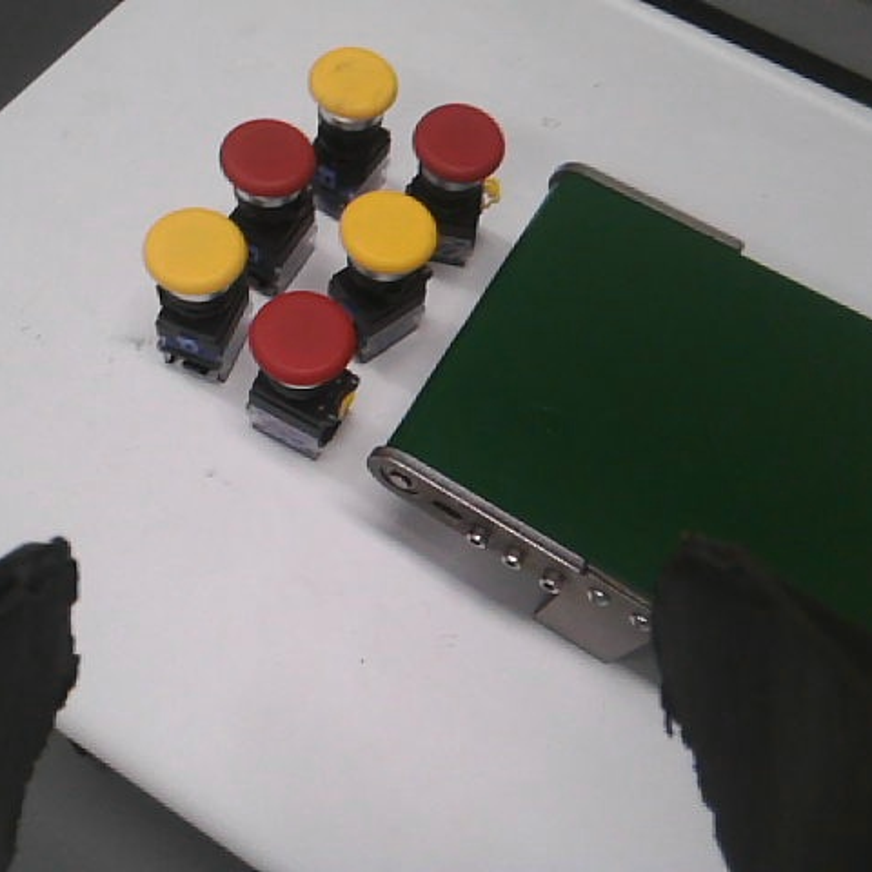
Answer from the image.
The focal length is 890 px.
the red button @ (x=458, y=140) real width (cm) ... 3.8
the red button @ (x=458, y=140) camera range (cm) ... 36.4
